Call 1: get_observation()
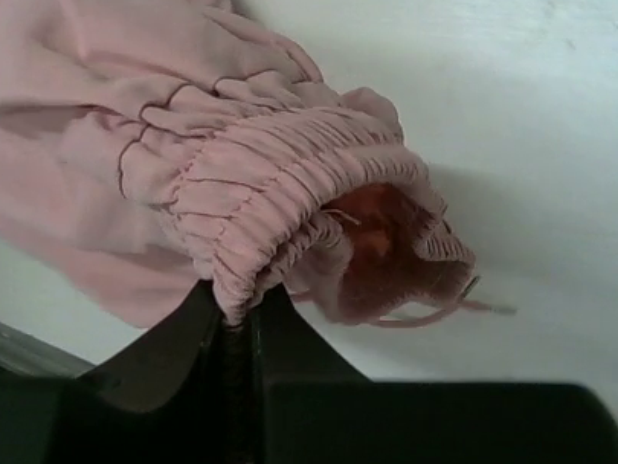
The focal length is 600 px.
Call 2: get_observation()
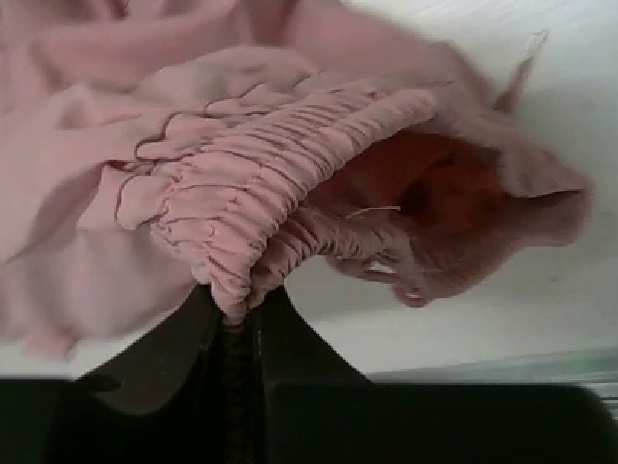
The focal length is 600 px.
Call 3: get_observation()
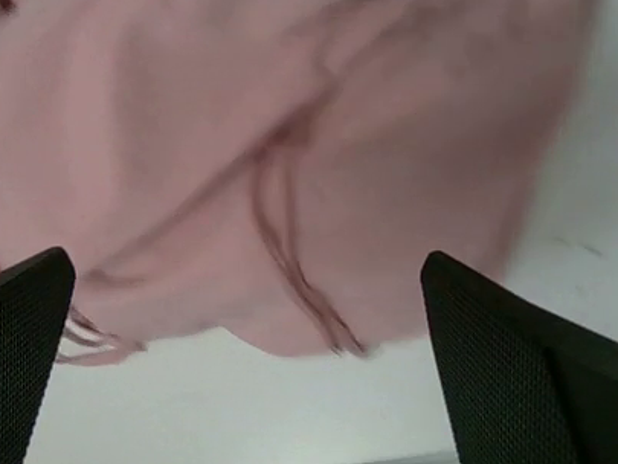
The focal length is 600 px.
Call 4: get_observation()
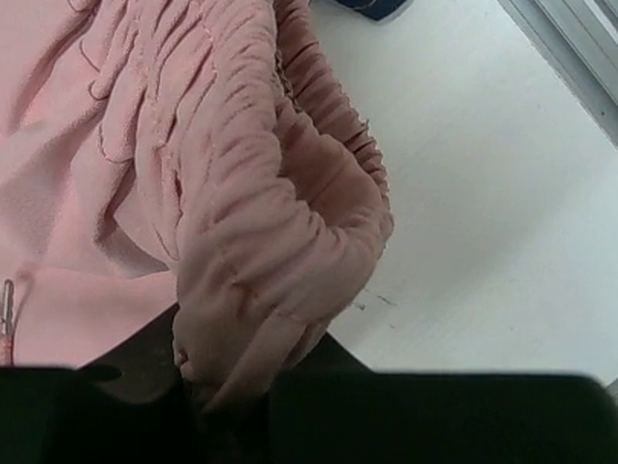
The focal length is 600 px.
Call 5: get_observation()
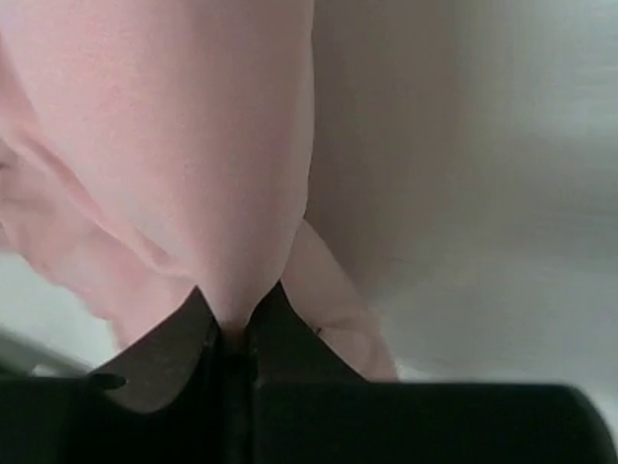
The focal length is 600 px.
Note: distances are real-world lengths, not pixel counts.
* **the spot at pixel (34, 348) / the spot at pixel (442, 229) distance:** 472 millimeters.
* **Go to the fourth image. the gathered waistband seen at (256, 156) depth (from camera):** 91 millimeters.
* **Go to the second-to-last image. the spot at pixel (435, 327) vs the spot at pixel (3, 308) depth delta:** 89 millimeters.
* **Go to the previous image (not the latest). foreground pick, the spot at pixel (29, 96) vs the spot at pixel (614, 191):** The spot at pixel (29, 96).
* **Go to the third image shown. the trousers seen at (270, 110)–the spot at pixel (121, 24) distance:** 78 millimeters.
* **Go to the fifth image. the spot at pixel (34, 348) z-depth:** 563 millimeters.
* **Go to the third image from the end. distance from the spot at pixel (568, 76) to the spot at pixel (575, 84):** 8 millimeters.
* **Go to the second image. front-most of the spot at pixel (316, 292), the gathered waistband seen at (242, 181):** The gathered waistband seen at (242, 181).
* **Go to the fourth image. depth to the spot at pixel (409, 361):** 308 millimeters.
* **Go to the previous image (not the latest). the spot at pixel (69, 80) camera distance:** 193 millimeters.
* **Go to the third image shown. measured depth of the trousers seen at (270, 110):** 276 millimeters.
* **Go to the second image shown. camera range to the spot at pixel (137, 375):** 75 millimeters.
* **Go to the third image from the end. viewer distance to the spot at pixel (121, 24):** 261 millimeters.
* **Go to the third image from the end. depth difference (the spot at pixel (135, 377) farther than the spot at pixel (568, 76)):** 187 millimeters.
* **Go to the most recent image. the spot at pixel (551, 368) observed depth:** 235 millimeters.
